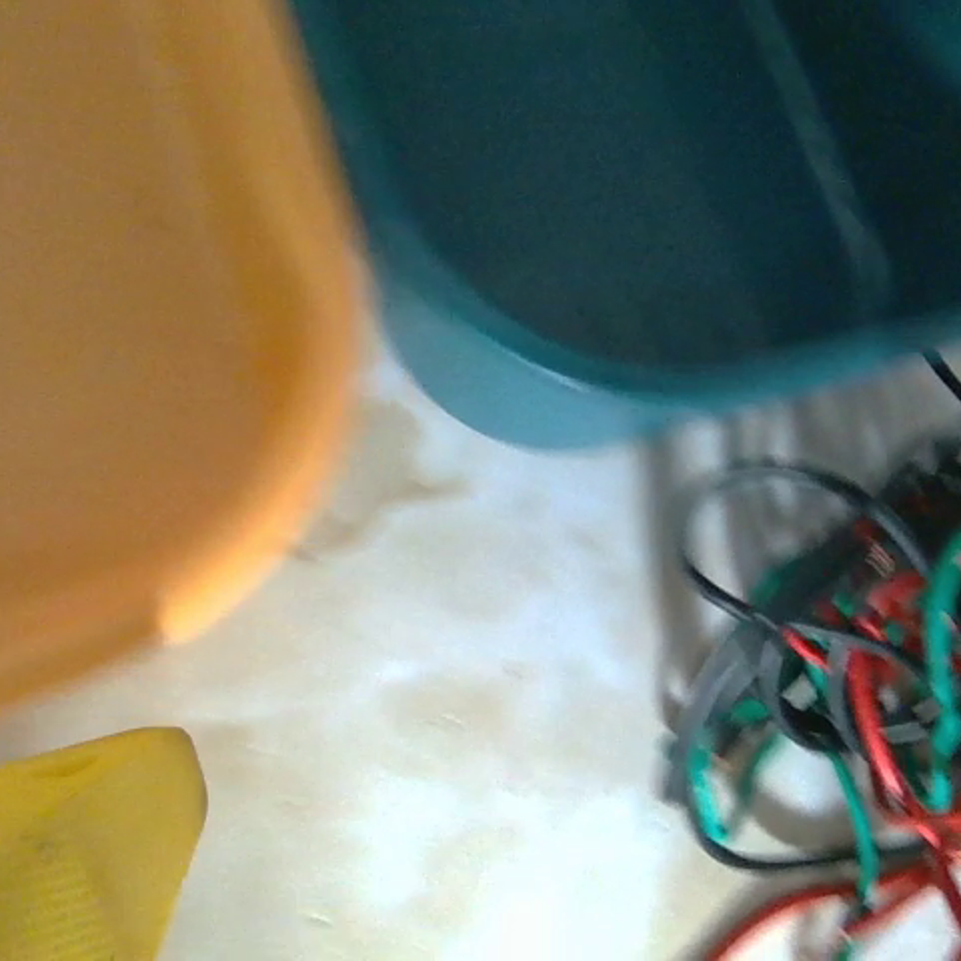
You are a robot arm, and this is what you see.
1. If you stood in front of the camera looking at it, would the orange bin at pixel (161, 299) be on your right? Answer in JSON.
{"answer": "yes"}
2. To keep a napkin apart from the orange bin at pixel (161, 299), which side of the photo, right or left, should it be placed on? Answer in JSON.
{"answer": "right"}
